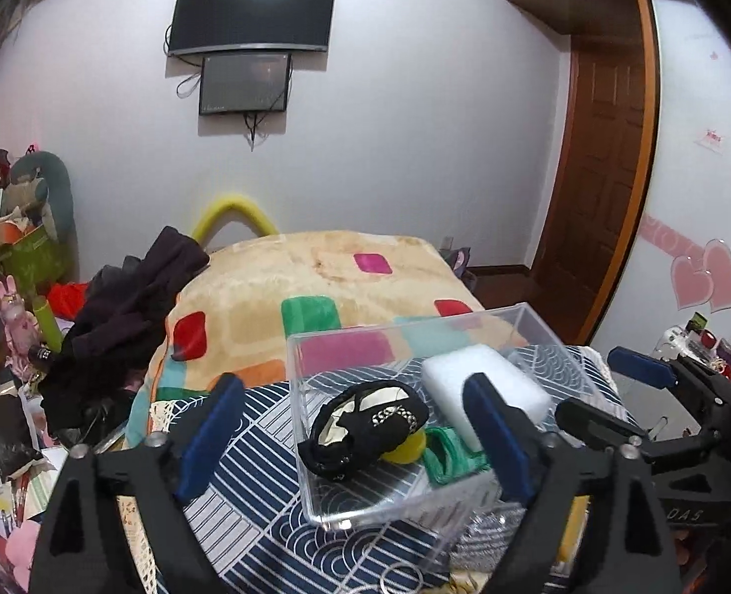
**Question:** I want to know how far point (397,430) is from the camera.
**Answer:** Around 0.181 metres

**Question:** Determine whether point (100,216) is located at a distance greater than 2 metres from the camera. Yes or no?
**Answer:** No

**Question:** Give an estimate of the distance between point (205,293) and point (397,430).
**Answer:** Around 0.499 metres

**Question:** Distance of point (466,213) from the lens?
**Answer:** Around 1.822 metres

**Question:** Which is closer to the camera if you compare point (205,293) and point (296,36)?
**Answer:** Point (205,293)

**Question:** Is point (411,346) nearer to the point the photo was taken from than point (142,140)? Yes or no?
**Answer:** Yes

